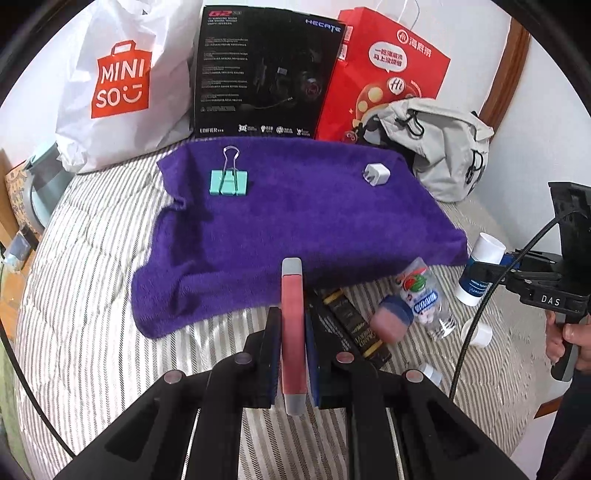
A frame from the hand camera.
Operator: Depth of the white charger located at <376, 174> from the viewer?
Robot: Roughly 300 mm.
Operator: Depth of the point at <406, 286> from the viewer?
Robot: Roughly 199 mm.
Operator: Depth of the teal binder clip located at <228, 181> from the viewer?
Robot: Roughly 238 mm.
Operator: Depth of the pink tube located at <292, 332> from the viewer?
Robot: Roughly 107 mm.
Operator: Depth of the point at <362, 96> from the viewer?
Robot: Roughly 292 mm.
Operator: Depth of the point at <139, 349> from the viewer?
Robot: Roughly 137 mm.
